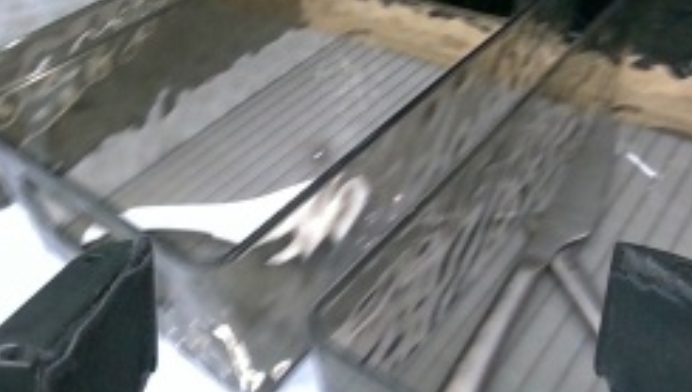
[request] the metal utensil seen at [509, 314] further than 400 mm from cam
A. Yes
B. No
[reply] B
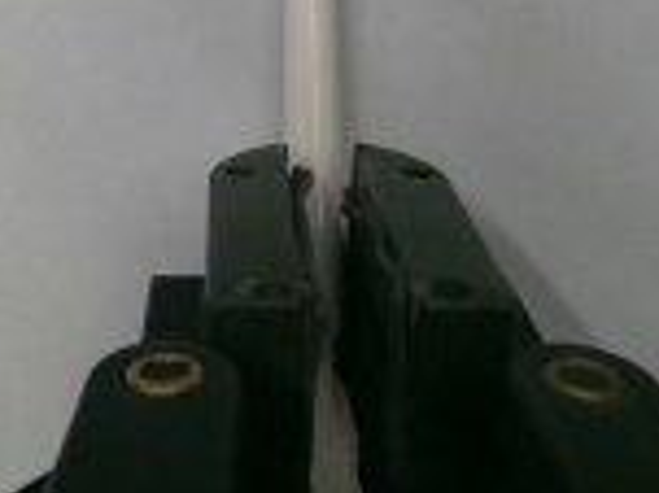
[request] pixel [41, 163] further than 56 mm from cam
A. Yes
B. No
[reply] A
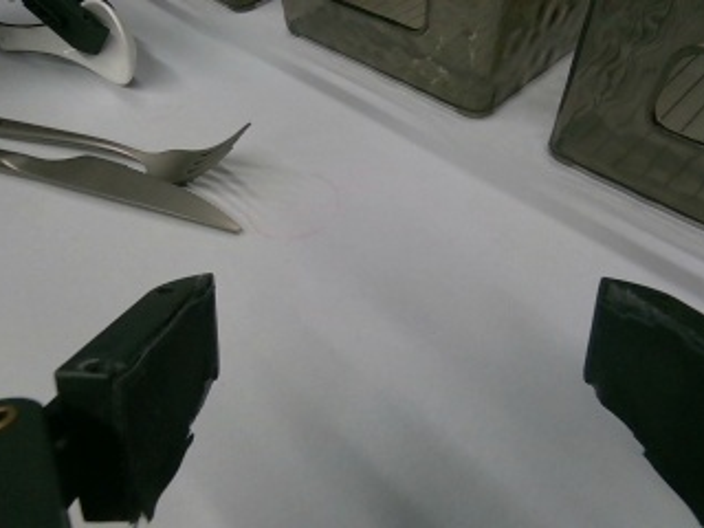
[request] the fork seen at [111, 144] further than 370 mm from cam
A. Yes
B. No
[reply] B
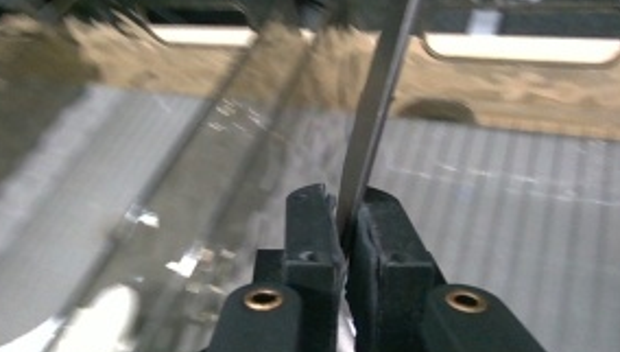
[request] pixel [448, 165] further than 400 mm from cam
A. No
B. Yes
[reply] A
